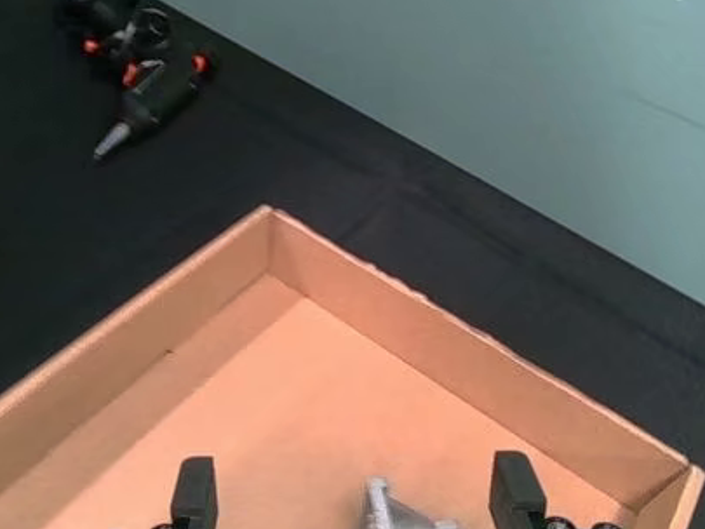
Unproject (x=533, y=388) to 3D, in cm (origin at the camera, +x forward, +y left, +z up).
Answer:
(27.6, -7.0, -4.9)

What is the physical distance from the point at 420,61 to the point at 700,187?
0.298 meters

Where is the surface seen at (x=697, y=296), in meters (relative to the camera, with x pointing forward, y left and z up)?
(0.677, -0.327, -0.030)

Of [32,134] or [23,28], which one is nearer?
[32,134]

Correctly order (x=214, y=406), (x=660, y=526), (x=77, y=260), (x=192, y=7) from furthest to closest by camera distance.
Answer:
(x=192, y=7) → (x=77, y=260) → (x=214, y=406) → (x=660, y=526)

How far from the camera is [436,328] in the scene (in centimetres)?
28.9

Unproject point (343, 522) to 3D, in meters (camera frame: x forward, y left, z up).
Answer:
(0.256, 0.004, -0.095)

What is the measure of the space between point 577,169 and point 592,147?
3.2cm

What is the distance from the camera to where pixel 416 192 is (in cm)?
39.6

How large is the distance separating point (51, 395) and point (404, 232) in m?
0.200

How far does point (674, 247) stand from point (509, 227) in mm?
351

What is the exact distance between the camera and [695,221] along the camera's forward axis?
0.636 meters

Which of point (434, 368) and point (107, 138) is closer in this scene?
point (434, 368)

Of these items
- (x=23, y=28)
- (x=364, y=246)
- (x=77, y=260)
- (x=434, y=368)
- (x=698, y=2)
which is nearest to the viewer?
(x=434, y=368)

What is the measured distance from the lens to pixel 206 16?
0.919m

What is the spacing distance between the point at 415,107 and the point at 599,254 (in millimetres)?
429

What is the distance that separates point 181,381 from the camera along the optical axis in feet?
0.936

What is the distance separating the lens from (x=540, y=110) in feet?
2.206

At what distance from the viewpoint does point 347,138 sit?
423mm

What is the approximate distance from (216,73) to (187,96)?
0.040 m

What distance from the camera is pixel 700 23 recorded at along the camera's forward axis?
545mm

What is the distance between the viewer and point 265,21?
33.44 inches

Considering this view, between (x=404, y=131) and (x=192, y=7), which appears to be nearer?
(x=404, y=131)
